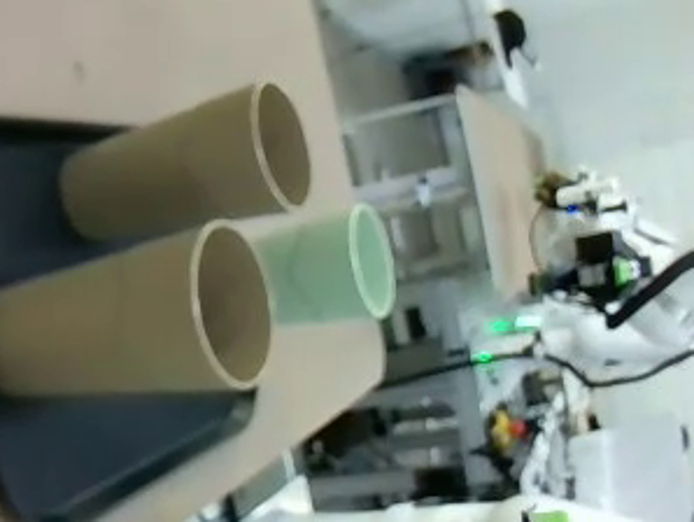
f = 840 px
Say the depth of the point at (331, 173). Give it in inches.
43.0
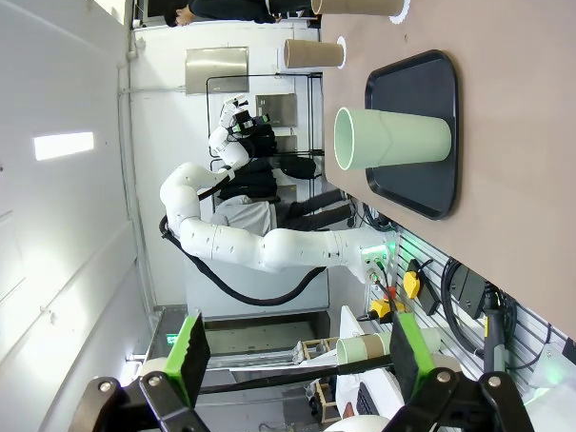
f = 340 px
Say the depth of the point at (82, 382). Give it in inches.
101.4
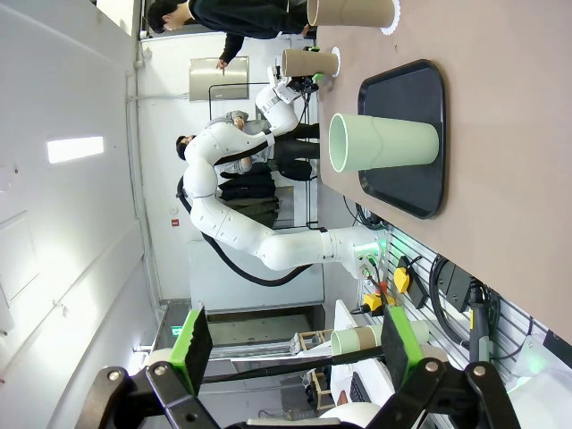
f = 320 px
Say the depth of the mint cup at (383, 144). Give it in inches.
17.1
